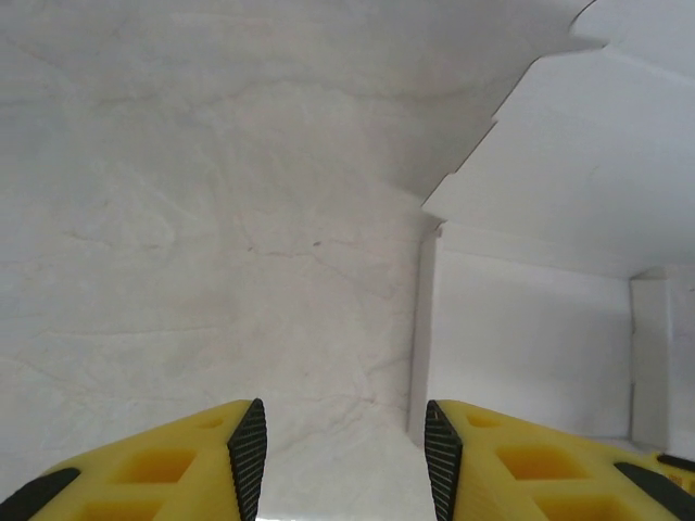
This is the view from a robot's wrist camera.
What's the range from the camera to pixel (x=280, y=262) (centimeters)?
27
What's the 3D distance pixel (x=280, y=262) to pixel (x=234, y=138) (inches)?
3
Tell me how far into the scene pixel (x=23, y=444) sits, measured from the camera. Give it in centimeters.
22
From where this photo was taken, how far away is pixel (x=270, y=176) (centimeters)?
27
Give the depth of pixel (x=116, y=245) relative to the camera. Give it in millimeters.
242
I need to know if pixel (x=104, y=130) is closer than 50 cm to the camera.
Yes
